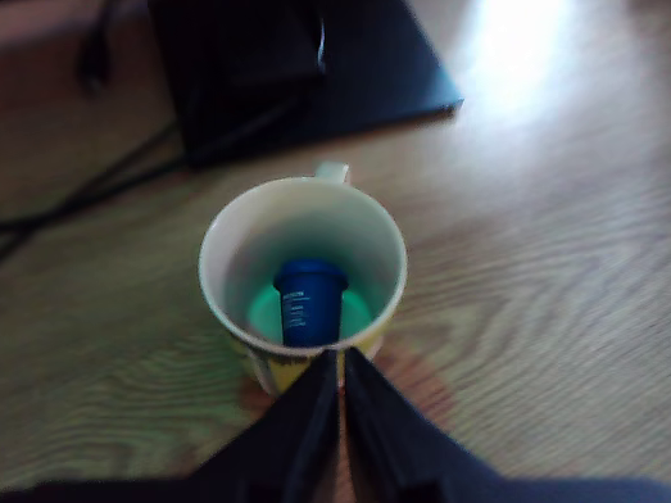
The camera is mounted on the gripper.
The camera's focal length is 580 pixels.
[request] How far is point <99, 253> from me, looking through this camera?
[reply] 31.9 centimeters
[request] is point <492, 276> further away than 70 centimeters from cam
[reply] No
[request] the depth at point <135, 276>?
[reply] 31.2 centimeters
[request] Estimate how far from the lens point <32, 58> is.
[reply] 40.1 centimeters
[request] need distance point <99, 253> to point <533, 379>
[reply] 23.5 centimeters
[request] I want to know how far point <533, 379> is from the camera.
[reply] 28.5 centimeters
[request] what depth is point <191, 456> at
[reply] 26.5 centimeters
